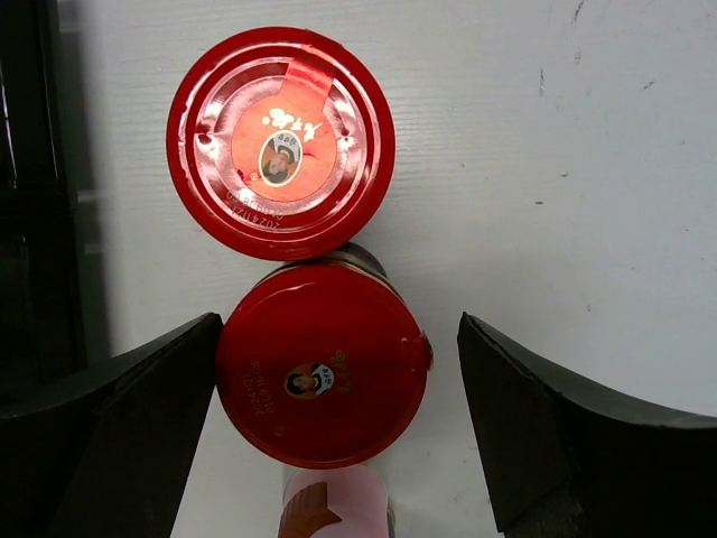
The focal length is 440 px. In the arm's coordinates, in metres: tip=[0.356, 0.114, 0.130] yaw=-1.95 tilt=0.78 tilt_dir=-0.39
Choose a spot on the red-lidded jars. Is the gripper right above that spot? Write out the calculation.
Red-lidded jars: pixel (281, 141)
Spot straight below the gripper: (340, 324)
Gap right in the image ≈ -0.016 m
Gap up in the image ≈ 0.057 m
Image right, in the arm's axes = (cos(yaw), sin(yaw)) = (cos(-1.95), sin(-1.95)) = (-0.370, -0.929)
Image up, in the arm's axes = (-sin(yaw), cos(yaw)) = (0.929, -0.370)
Move = gap right × image right + gap up × image up = -0.016 × (-0.370, -0.929) + 0.057 × (0.929, -0.370) = (0.059, -0.006) m
Goal = tip + move = (0.356, 0.114) + (0.059, -0.006) = (0.415, 0.108) m
Distance to move = √(0.059² + (-0.006)²) = 0.059 m
Lined up (within 0.02 m)? 0.059 ≥ 0.02, so no
